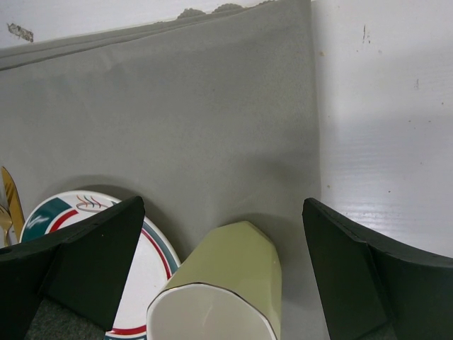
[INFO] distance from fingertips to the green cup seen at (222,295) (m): 0.052
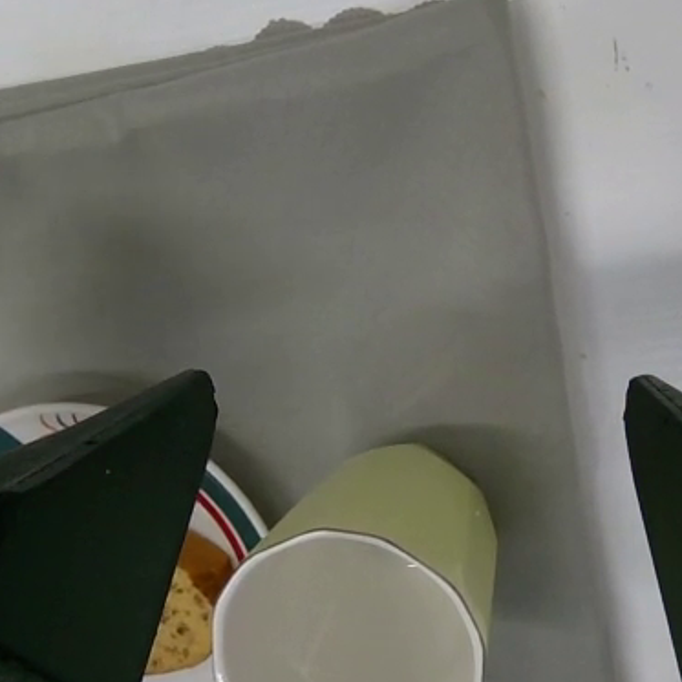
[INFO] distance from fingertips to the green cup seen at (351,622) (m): 0.102
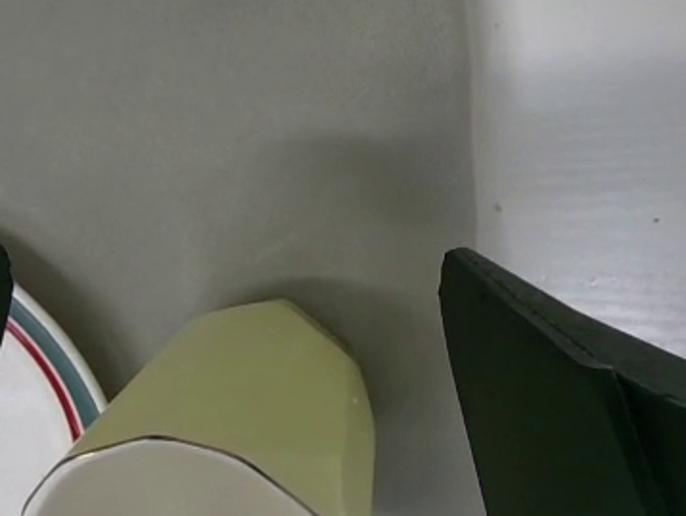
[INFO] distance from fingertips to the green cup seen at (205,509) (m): 0.061
